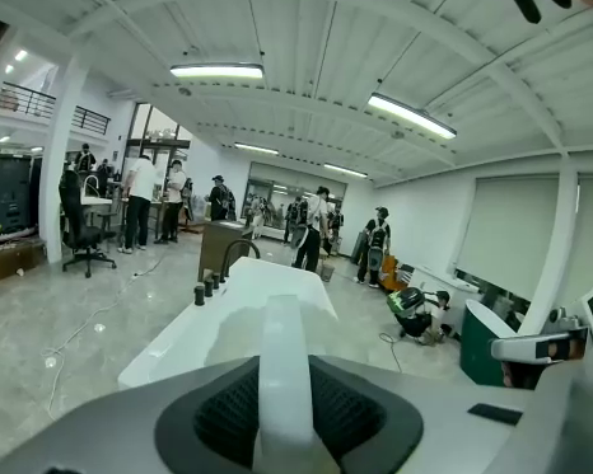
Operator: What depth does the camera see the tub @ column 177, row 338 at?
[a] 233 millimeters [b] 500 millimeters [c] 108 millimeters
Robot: b
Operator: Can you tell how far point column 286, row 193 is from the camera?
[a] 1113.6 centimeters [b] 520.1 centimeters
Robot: b
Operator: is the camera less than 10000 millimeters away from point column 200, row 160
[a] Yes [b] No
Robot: a
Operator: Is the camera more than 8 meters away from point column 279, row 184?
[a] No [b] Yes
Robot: a
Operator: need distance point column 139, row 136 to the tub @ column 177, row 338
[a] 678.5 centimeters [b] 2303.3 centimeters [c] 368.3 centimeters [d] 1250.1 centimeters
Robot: a
